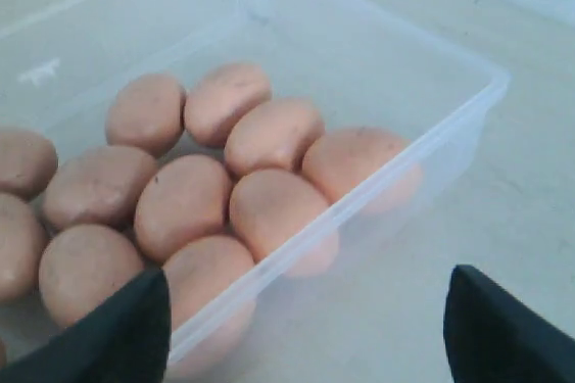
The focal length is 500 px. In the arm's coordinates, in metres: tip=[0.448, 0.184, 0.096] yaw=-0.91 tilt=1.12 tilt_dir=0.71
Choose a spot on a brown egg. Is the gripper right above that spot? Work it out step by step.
Brown egg: pixel (236, 86)
Going straight down, the gripper lands: below the picture
Offset right in the picture: about -0.044 m
Offset up in the picture: about 0.166 m
Picture right, in the arm's axes = (cos(yaw), sin(yaw)) = (cos(-0.91), sin(-0.91)) = (0.614, -0.790)
Picture up, in the arm's axes = (-sin(yaw), cos(yaw)) = (0.790, 0.614)
Move = offset right * picture right + offset up * picture up = -0.044 * (0.614, -0.790) + 0.166 * (0.790, 0.614) = (0.104, 0.137) m
Target = tip + move = (0.448, 0.184) + (0.104, 0.137) = (0.552, 0.321) m
Length of the move = sqrt(0.104^2 + 0.137^2) = 0.172 m
Lined up (within 0.02 m)? 0.172 >= 0.02, so no
